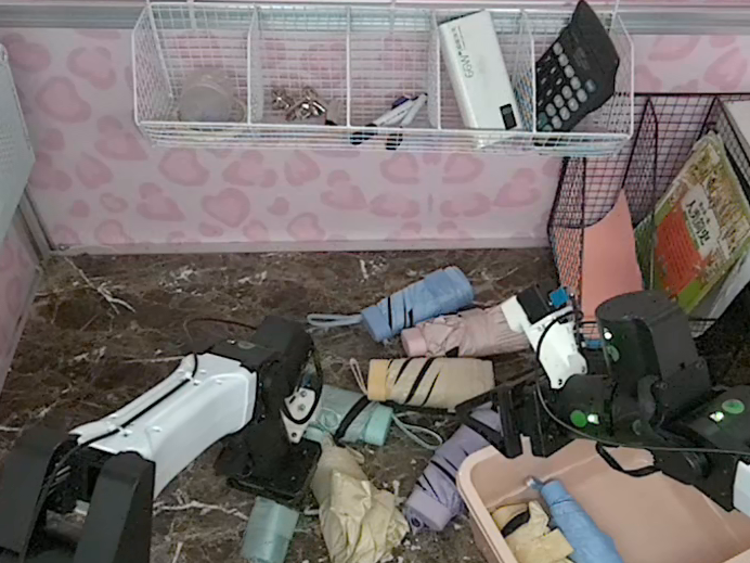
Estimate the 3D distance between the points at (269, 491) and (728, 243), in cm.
61.5
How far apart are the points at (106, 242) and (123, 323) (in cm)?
18.6
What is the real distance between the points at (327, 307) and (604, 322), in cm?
58.5
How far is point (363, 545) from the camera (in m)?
0.87
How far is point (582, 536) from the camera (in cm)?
87.7
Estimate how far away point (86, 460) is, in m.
0.53
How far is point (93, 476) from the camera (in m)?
0.54
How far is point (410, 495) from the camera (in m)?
0.95
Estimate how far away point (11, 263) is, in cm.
120.4
